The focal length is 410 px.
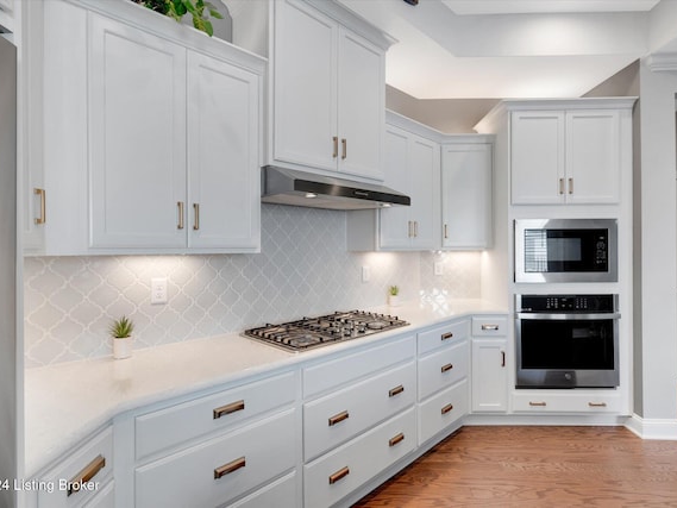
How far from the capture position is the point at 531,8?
9.38 ft

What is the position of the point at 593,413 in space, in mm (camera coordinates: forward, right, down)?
(3115, 1968, 1231)

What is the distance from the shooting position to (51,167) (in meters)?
1.41

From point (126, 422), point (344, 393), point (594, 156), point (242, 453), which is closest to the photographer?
point (126, 422)

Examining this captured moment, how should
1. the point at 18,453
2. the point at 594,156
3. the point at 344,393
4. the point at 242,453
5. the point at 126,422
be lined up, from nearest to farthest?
the point at 18,453 < the point at 126,422 < the point at 242,453 < the point at 344,393 < the point at 594,156

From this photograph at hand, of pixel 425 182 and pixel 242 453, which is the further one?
pixel 425 182

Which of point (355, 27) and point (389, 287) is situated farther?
point (389, 287)

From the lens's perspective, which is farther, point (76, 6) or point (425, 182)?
point (425, 182)

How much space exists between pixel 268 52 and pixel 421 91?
1936 mm

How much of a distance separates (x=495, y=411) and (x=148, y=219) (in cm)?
282

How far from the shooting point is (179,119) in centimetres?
170

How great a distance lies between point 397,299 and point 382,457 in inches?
51.3

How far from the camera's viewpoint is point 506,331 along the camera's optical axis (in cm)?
313

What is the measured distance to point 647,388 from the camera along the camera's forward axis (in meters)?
2.96

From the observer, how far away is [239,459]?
1.63m

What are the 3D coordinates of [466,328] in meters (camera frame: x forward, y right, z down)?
(3.09, 0.98, 0.57)

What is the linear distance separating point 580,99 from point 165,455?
343cm

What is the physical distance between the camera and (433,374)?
2.72m

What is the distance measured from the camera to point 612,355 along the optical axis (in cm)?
306

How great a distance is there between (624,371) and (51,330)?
366 centimetres

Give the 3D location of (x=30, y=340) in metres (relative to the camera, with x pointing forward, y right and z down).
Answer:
(1.61, -1.20, 0.34)

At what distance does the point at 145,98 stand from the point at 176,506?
1514 millimetres

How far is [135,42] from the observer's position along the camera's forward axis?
1.58 m
